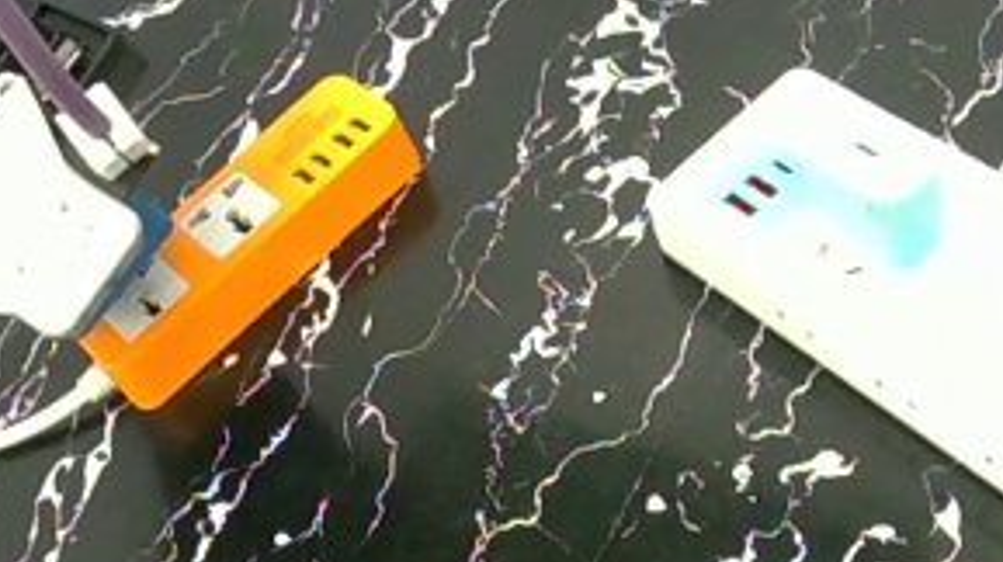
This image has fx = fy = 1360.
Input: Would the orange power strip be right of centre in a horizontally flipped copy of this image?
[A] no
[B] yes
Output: [B] yes
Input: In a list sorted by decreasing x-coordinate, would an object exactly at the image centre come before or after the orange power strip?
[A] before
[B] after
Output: [A] before
